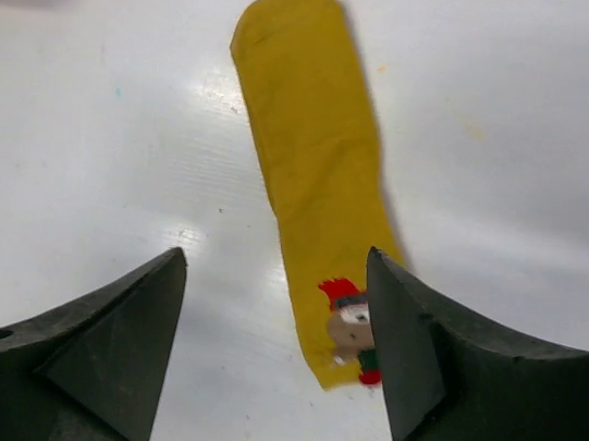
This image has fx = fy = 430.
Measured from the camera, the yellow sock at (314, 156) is 0.278 m away.
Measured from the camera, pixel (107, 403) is 0.089 m away.
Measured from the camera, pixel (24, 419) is 0.063 m away.
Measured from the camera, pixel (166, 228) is 0.333 m away.
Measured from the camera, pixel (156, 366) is 0.119 m away.
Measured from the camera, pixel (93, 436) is 0.083 m away.
